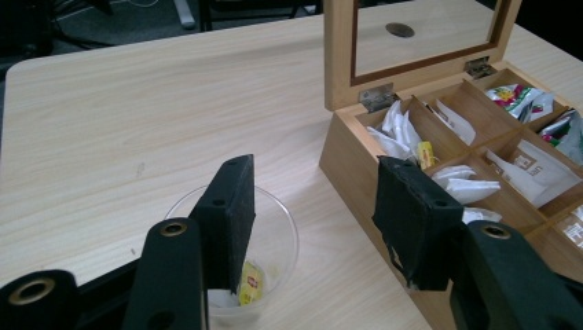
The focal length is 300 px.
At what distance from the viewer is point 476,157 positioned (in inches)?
9.18

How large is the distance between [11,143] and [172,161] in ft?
0.511

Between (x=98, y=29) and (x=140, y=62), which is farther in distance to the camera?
(x=98, y=29)

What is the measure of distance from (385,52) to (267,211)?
6.89 inches

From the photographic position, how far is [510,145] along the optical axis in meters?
0.264

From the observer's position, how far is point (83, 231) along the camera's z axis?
241 mm

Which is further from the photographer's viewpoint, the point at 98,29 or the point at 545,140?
the point at 98,29

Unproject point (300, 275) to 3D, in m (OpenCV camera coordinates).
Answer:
(0.007, 0.088, 0.237)

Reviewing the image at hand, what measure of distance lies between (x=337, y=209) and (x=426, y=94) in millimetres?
136

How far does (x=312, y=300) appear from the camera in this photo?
0.226 meters

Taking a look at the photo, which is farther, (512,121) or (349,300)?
(512,121)

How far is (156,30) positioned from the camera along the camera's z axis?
158.4 cm

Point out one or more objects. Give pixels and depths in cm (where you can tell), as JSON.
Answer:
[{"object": "yellow-tagged tea bag", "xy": [250, 282], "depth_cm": 21.8}, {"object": "clear cup", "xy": [275, 238]}]

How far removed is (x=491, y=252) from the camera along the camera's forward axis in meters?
0.062

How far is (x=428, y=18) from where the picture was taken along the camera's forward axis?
270mm

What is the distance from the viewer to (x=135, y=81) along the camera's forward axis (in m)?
0.360

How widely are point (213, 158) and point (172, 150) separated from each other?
4.3cm

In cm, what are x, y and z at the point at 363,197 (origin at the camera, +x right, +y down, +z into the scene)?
(6.0, 2.7, 25.0)
